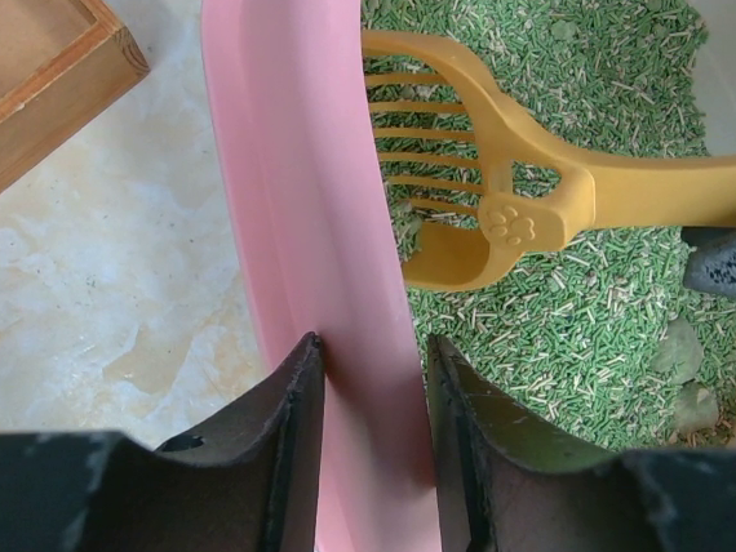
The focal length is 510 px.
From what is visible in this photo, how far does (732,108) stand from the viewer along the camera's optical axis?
26.8cm

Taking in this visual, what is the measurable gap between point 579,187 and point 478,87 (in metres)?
0.04

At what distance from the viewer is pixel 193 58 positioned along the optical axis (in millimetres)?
235

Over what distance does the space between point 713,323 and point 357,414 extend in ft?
0.84

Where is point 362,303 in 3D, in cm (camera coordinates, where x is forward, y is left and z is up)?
(11.3, 0.1, -0.6)

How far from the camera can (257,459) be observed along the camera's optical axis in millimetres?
66

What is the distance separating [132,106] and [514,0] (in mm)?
197

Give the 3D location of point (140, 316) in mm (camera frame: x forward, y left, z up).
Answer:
(235, 106, -19)

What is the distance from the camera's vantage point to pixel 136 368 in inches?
9.26

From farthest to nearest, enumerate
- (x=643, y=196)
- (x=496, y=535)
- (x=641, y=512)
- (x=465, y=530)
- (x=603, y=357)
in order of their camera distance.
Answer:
(x=603, y=357)
(x=643, y=196)
(x=465, y=530)
(x=496, y=535)
(x=641, y=512)

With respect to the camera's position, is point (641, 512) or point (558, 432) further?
point (558, 432)

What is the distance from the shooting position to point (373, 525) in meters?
0.14

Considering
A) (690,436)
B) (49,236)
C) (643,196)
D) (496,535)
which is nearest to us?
(496,535)

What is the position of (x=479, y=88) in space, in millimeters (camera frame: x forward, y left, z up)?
(152, -34, 57)

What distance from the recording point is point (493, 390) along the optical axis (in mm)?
100

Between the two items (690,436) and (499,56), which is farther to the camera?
(690,436)

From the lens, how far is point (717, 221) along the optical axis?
0.14 meters

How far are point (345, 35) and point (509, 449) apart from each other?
0.09m

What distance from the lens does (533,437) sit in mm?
76

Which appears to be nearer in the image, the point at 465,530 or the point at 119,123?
the point at 465,530

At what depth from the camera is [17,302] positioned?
22.4cm

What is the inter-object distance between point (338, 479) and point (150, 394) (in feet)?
0.40

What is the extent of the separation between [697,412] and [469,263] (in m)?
0.19
